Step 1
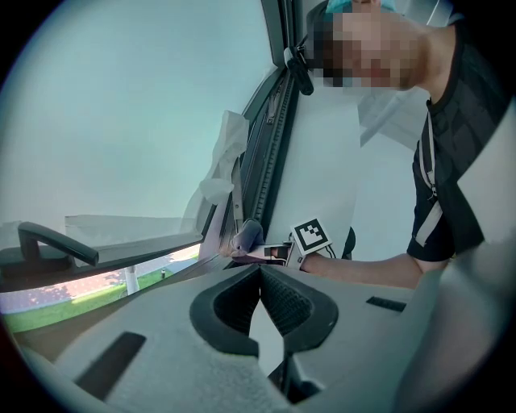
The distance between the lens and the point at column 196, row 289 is 6.3 cm.
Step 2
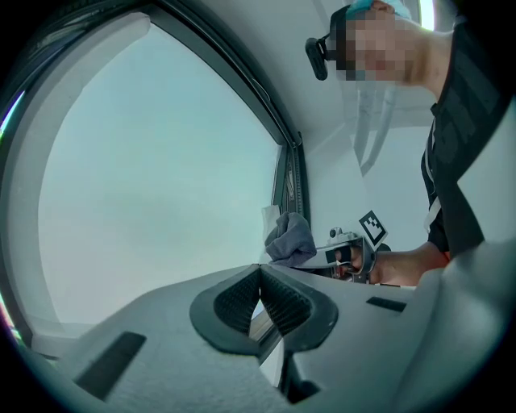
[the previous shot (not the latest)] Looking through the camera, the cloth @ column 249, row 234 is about 28.3 cm away.
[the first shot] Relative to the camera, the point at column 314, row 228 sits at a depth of 23.7 cm.
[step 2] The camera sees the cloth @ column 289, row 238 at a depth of 15.8 cm.
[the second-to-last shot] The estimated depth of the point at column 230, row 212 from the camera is 39.8 cm.
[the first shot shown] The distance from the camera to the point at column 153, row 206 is 21.4 cm.
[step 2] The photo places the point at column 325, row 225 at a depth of 49.1 cm.
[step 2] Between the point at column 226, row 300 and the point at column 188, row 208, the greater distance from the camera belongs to the point at column 188, row 208.
